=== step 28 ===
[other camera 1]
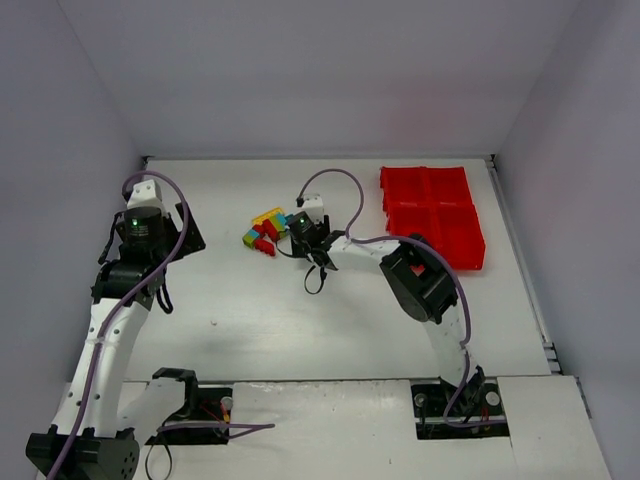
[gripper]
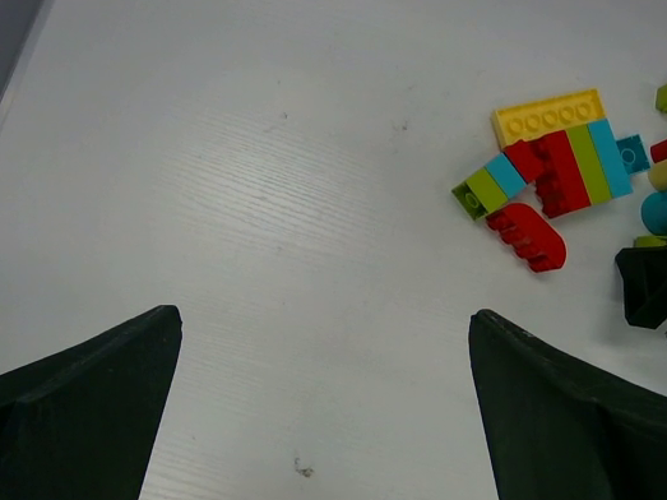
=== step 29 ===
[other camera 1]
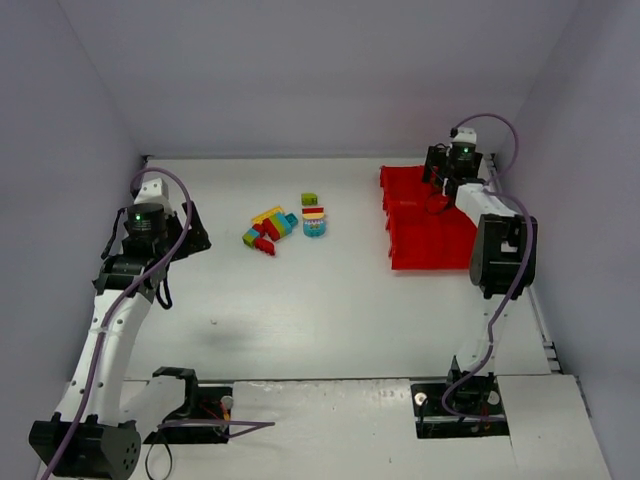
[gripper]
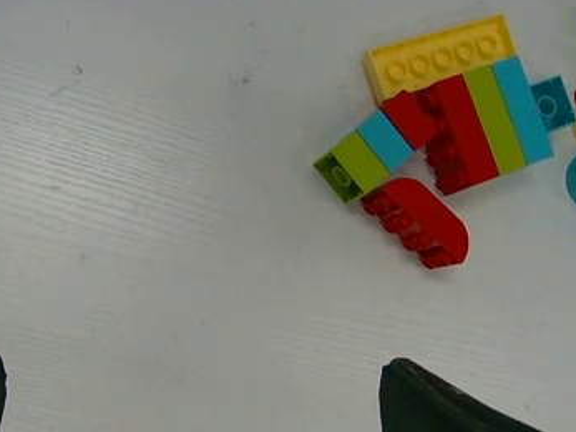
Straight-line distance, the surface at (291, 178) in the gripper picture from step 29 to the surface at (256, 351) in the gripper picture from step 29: 4.0 inches.
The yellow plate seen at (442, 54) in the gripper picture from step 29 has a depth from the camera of 16.4 inches.
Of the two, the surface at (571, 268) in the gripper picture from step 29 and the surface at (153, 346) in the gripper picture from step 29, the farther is the surface at (571, 268) in the gripper picture from step 29.
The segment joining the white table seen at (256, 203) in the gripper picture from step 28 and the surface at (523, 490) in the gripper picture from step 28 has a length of 12.0 inches.
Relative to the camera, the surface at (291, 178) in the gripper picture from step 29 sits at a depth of 15.3 inches.
